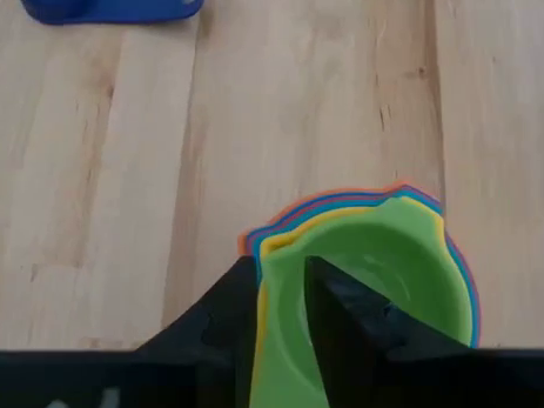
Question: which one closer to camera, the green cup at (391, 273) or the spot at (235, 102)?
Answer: The closer one is the green cup at (391, 273).

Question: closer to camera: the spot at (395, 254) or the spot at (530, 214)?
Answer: the spot at (395, 254)

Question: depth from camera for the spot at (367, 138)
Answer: It's about 0.202 metres away.

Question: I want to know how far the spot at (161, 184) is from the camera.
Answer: Roughly 0.198 metres from the viewpoint.

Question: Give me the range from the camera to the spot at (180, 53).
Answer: 0.217 metres, roughly.

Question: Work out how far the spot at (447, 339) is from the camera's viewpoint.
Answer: The camera is 0.064 metres from the spot at (447, 339).

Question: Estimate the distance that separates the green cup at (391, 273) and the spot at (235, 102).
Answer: 0.127 metres or so.

